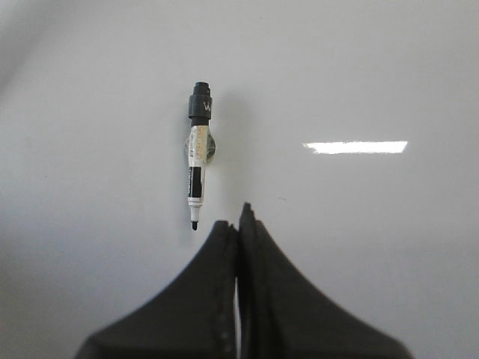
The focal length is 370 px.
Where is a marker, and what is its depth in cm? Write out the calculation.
Location: (200, 100)
Opposite edges: (190, 212), (202, 82)
Size in pixels = √((202 - 190)² + (212 - 82)²) = 131 px
True size ≈ 12.2 cm
Depth = focal length · true size / size in pixels = 370 · 12.2 / 131 = 34.5 cm
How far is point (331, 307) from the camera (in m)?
0.071
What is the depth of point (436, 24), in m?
0.364
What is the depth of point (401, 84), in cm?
36.1
